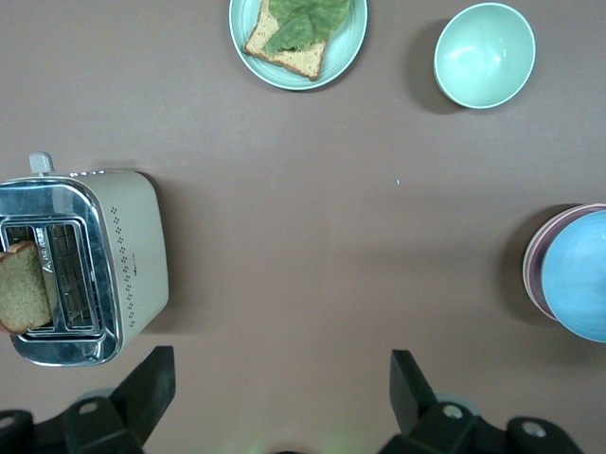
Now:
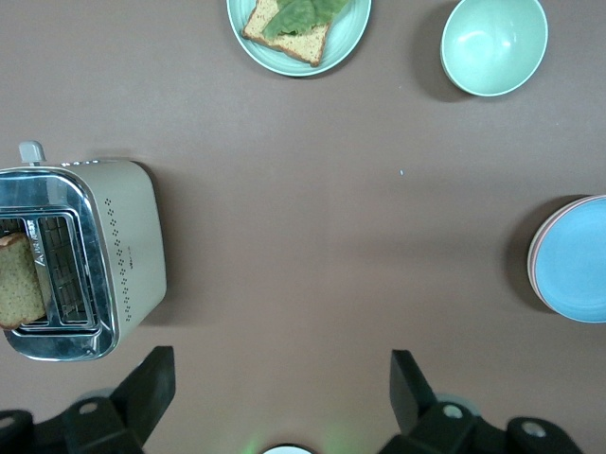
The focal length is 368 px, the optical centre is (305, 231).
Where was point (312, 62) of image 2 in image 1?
[311, 77]
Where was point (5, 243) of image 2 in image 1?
[14, 250]
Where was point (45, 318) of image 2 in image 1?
[51, 323]
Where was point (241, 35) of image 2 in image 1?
[243, 51]
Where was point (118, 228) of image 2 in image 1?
[123, 236]
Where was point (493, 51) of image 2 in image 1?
[484, 66]
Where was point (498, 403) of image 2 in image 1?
[497, 410]
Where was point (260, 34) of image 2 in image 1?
[261, 50]
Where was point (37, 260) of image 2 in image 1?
[45, 267]
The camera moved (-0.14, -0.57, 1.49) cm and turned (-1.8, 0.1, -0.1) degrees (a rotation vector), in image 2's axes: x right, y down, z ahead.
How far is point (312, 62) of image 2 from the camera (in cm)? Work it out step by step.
Match in image 1: (311, 77)
Lens distortion: small
With the camera's turn undone = (311, 77) rotated by (1.8, -0.1, 0.1) degrees = (311, 63)
Disparity in x = 311 − 312 = -1 px, too small to triangulate
Estimated depth ≈ 51.8 cm
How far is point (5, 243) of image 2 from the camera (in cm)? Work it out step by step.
Match in image 1: (14, 250)
Lens distortion: small
With the camera's turn undone = (14, 250) rotated by (1.8, -0.1, 0.1) degrees = (13, 238)
Disparity in x = 13 − 5 = 8 px, too small to triangulate
Estimated depth ≈ 42.6 cm
